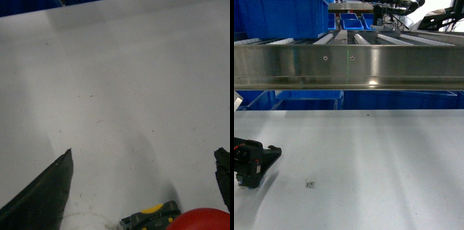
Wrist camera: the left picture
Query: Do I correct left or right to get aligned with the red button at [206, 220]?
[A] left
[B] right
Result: B
